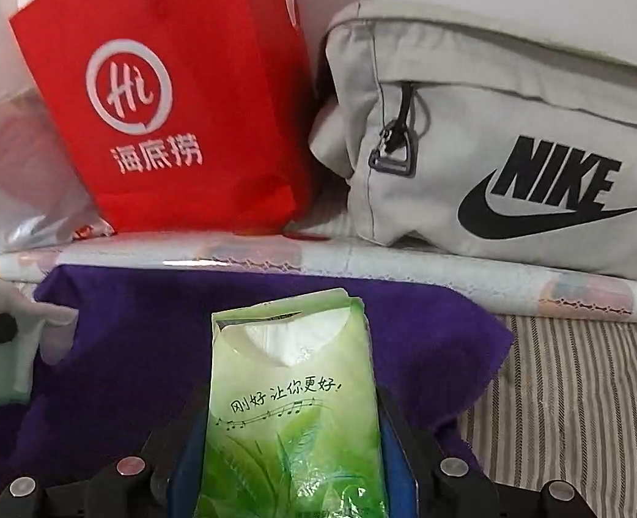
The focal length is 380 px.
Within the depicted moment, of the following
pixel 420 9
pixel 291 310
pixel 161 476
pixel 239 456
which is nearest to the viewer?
pixel 161 476

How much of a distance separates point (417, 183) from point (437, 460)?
0.646 ft

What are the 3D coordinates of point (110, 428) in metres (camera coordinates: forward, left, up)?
(0.204, 0.138, -0.110)

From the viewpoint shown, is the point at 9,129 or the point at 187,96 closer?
the point at 187,96

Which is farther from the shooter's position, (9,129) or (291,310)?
(9,129)

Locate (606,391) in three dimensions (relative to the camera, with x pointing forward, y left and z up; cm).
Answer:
(18.8, -19.8, -8.2)

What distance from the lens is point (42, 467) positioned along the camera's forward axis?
18.0 centimetres

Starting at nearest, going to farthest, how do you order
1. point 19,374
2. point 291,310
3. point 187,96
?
point 291,310 → point 19,374 → point 187,96

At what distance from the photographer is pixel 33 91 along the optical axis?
295mm

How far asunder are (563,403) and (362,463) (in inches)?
7.13

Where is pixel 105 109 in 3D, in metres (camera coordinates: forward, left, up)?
(0.265, 0.177, 0.133)

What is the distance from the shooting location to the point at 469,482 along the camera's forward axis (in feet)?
0.214

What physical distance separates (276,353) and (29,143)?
1.254ft

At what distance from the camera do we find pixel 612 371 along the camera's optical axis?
0.646 ft

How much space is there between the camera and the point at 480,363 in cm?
18.1

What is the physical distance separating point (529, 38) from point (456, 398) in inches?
8.84

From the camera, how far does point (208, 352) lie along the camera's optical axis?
244 millimetres

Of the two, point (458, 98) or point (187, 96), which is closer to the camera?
point (458, 98)

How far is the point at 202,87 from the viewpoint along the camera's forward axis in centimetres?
24.4

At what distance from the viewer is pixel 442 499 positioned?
6.4cm

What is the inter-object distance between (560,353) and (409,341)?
117mm

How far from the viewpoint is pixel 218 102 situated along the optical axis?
25.3cm

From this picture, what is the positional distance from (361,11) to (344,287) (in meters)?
0.189
